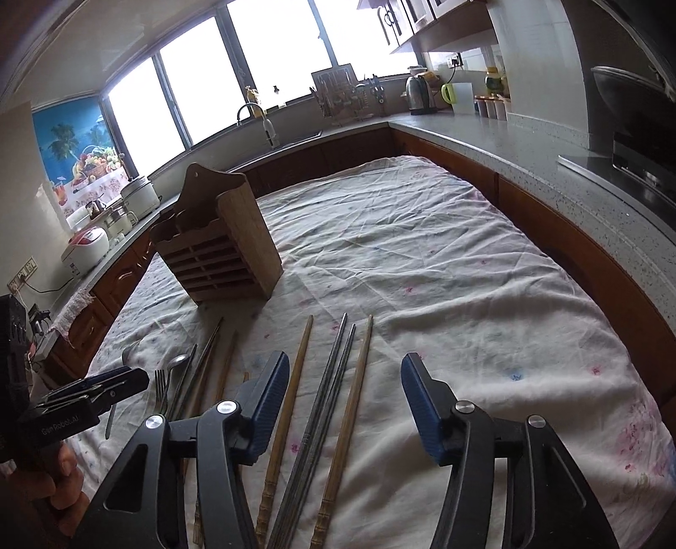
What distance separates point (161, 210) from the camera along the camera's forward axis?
4.181 feet

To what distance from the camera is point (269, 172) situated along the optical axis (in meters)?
1.22

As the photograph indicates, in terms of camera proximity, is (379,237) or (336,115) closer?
(379,237)

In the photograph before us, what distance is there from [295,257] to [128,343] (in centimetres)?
34.3

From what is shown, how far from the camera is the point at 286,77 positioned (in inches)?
55.44

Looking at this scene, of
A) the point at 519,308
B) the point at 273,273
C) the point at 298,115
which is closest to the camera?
the point at 519,308

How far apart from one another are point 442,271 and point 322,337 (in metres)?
0.14

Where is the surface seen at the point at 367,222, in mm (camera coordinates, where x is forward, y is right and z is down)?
(385, 36, -101)

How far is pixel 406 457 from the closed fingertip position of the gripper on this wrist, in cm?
7.8

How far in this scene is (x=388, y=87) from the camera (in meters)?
1.30

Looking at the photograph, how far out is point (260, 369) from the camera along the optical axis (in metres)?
0.23

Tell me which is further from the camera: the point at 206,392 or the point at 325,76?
the point at 325,76

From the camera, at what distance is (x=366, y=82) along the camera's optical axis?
1.24 meters

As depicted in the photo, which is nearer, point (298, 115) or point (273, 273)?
point (273, 273)

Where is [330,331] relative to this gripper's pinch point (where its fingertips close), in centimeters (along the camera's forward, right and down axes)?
(11.6, -1.4, 0.4)

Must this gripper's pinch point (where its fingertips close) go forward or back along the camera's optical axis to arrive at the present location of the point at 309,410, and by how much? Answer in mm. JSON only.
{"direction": "forward", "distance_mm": 58}

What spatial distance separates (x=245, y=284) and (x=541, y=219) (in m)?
0.42

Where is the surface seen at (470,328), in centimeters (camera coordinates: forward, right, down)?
(20.0, 10.6, 3.3)

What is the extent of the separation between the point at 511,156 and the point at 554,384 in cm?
39.7

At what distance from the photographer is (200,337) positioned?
295mm

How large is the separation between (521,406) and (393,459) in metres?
0.09

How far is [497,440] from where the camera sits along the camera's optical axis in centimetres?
6.2

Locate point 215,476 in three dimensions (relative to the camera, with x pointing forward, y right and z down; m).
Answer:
(0.047, -0.032, 0.047)

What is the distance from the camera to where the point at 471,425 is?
6.5 centimetres

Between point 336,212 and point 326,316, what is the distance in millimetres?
249

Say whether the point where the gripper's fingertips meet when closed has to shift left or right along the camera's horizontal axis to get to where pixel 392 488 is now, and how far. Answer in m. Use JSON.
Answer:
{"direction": "right", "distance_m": 0.029}

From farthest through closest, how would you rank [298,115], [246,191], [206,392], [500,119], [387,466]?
[298,115]
[500,119]
[246,191]
[206,392]
[387,466]
